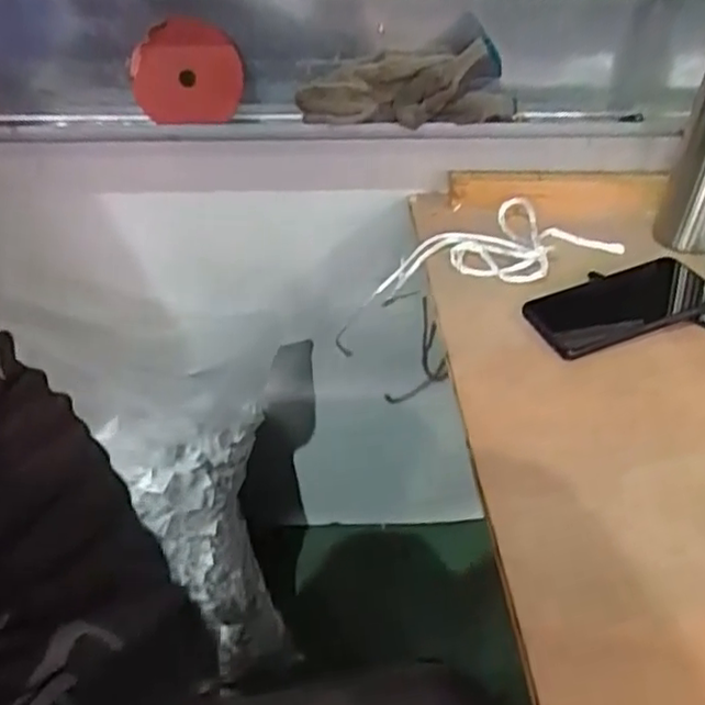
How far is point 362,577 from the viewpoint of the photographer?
114.1 centimetres

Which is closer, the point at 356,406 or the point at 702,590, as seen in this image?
the point at 702,590

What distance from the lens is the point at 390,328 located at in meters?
0.901

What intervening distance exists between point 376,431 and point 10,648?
2.698 feet

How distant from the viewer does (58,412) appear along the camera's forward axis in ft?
0.988

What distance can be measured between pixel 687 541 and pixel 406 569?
0.701 metres

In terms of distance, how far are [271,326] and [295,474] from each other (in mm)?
280

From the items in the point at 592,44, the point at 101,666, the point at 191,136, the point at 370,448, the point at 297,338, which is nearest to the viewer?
the point at 101,666

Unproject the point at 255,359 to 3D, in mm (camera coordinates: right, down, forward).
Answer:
(-121, 9, 919)

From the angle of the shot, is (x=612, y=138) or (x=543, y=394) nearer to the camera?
(x=543, y=394)

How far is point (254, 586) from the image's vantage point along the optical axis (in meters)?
0.984

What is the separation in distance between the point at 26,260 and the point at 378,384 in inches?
17.90

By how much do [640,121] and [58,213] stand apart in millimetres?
637

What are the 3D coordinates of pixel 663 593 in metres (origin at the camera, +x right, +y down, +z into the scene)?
(0.191, 0.148, 0.455)

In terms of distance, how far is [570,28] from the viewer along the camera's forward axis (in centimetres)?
123.0

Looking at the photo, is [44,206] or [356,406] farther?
[356,406]

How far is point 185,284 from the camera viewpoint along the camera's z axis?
86.2 centimetres

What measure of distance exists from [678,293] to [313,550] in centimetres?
67.7

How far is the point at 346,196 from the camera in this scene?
824 mm

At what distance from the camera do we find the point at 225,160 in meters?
0.758

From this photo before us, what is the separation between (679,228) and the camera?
76.0 centimetres

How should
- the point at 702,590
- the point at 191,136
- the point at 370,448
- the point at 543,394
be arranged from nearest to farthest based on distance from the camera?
the point at 702,590
the point at 543,394
the point at 191,136
the point at 370,448

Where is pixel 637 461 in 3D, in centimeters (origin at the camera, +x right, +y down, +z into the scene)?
(20.9, 8.0, 54.3)
